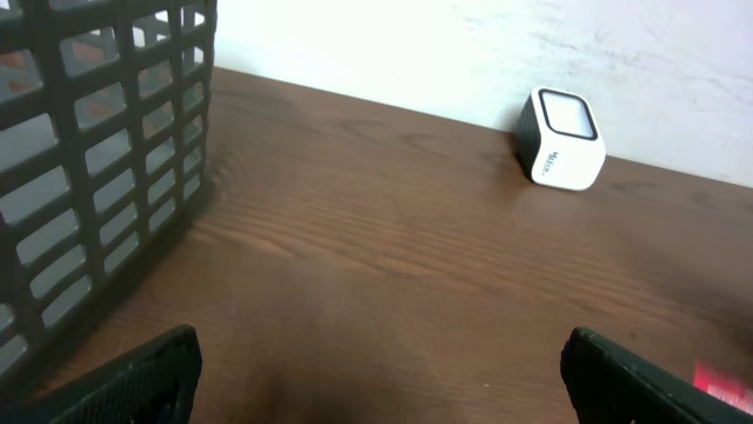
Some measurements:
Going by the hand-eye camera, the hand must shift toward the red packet down.
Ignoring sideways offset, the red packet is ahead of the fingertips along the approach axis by 136 millimetres.
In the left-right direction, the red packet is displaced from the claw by 264 millimetres right.
